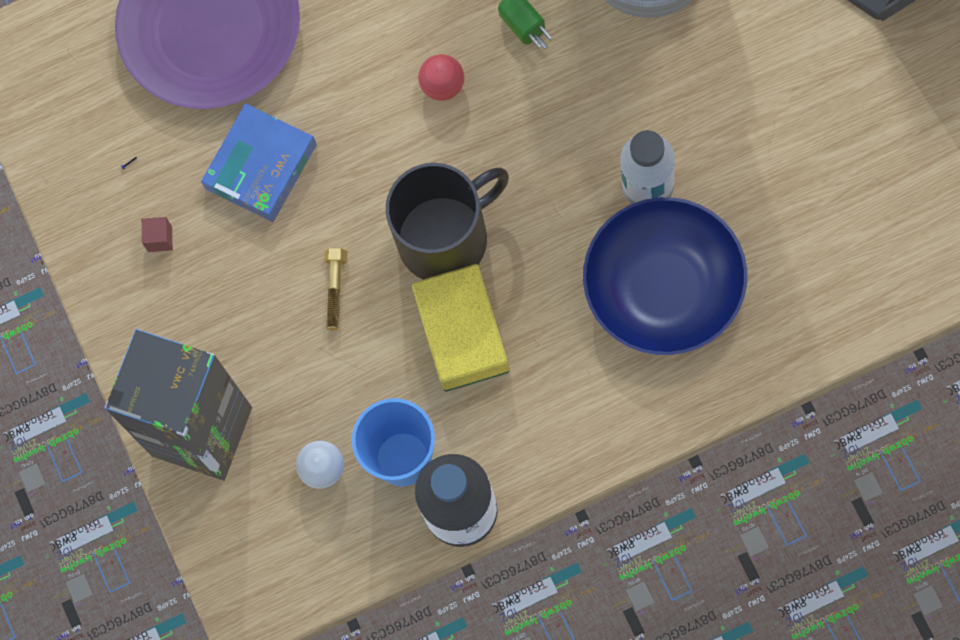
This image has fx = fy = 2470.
Query: How far into the scene is the charger at pixel (523, 21), counting from the camera (feet)?
Result: 7.5
Query: The point at (195, 389) — depth (feet)?
Result: 6.7
Query: I'm checking: the box at pixel (179, 404) further than 3 feet from the camera?
Result: yep
